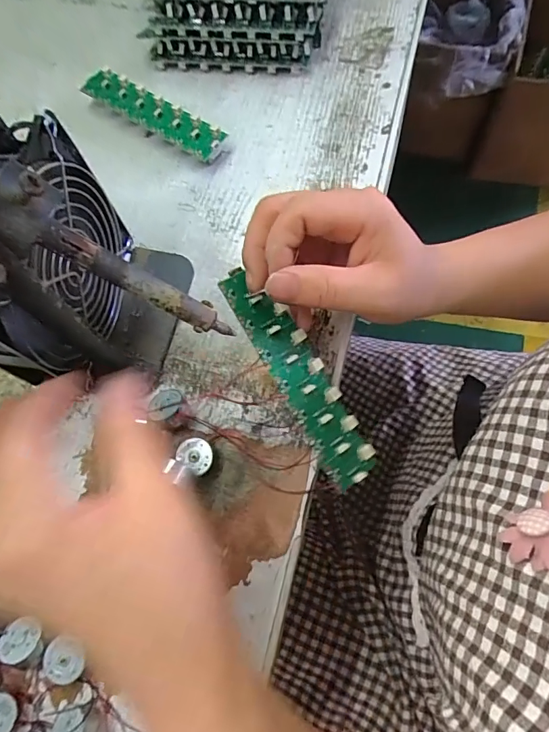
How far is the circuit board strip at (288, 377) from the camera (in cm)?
26.0
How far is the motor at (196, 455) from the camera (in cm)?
28.1
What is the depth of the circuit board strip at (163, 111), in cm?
37.1
